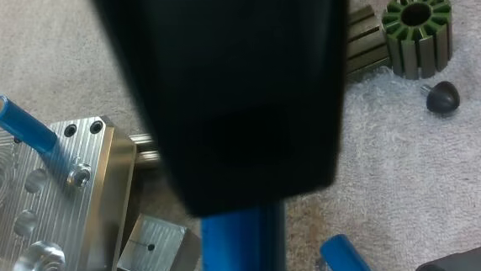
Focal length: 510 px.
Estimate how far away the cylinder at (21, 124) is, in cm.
33.3
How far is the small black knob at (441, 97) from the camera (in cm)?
30.6
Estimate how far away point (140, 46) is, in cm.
6.5
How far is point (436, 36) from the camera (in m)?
0.301
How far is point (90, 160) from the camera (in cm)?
34.2
